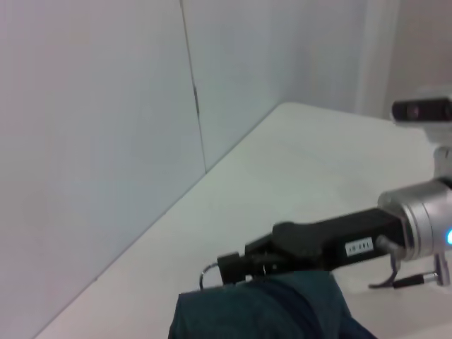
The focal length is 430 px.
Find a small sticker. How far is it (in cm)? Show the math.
Position in the image: (364, 245)
Opposite edges: (345, 250), (372, 243)
Span in pixels = sqrt((372 - 345)^2 + (250 - 243)^2) = 28 px
Physical span: about 2.4 cm
Distance = focal length * physical span / span in pixels = 430 * 2.4 / 28 = 36.9 cm
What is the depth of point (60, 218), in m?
0.442
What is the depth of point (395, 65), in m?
1.281
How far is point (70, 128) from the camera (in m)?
0.415
